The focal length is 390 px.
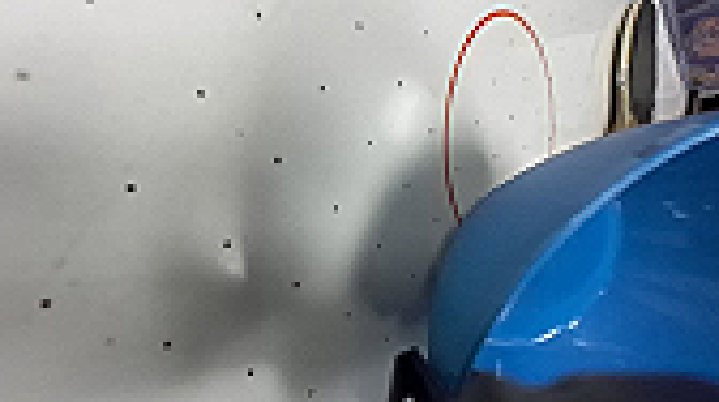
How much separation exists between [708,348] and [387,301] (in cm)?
14.4

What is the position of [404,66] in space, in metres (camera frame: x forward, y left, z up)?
(0.137, -0.016, 0.048)

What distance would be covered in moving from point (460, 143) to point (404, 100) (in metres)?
0.04

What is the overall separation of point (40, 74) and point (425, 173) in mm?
117

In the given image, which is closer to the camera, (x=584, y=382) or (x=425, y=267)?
(x=584, y=382)

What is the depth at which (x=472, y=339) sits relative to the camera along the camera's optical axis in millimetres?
91

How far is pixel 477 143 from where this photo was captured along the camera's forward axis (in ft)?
0.57

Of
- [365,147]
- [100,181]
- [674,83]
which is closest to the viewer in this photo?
[100,181]

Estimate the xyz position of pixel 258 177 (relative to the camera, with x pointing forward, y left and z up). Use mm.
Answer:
(102, 26, 6)

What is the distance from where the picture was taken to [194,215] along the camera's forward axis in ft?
0.30

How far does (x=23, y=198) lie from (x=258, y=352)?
65 millimetres

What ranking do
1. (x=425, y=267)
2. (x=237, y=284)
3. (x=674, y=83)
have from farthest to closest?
(x=674, y=83) > (x=425, y=267) > (x=237, y=284)

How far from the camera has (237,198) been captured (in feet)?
0.32

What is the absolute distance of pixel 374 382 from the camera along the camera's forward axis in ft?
0.46

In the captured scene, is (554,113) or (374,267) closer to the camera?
(374,267)

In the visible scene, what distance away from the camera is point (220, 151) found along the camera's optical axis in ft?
0.31

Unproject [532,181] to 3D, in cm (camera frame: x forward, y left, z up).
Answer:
(11.0, -4.9, 0.6)

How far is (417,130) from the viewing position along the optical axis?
0.14 m

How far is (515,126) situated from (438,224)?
7.9 centimetres

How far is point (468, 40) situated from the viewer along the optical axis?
0.537 ft

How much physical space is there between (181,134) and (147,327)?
0.04 meters

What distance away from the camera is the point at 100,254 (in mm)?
79

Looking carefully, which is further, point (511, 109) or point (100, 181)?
point (511, 109)
